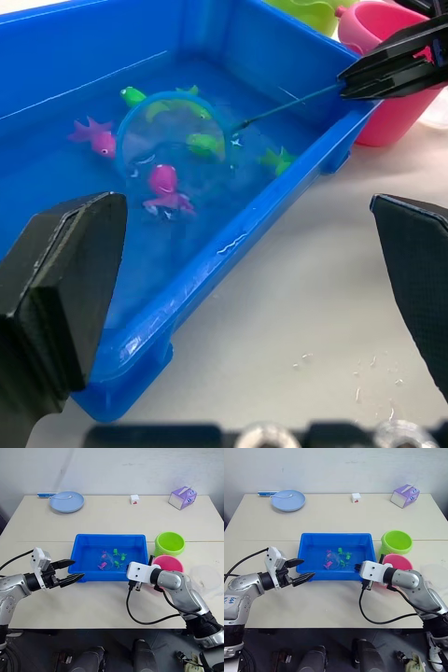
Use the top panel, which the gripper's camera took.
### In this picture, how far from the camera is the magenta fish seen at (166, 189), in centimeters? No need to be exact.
roughly 23 centimeters

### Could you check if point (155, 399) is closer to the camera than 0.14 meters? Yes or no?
no

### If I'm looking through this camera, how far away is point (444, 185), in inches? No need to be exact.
roughly 13 inches

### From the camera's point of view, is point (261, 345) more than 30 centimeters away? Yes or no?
no

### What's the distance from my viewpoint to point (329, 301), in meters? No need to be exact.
roughly 0.23 meters

